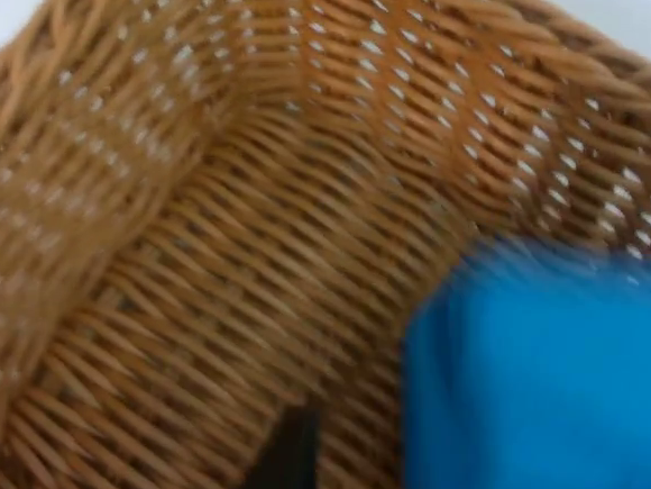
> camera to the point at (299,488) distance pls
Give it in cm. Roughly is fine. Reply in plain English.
It's 9 cm away.
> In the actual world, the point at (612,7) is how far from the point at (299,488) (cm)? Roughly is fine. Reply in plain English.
About 21 cm.
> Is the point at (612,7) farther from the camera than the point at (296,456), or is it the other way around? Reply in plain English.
The farther one is the point at (612,7).
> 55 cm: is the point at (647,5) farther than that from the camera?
nope
